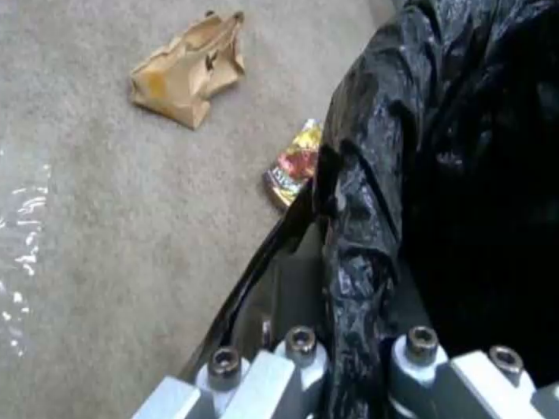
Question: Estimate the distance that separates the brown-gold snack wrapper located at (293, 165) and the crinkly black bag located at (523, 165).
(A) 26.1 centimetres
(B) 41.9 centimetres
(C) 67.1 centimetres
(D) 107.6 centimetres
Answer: B

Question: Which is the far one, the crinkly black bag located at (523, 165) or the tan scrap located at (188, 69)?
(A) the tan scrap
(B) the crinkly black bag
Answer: A

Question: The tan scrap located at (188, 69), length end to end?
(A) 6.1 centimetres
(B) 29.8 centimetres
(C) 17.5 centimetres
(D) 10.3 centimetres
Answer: C

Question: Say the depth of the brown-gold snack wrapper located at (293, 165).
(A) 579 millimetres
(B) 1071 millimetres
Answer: A

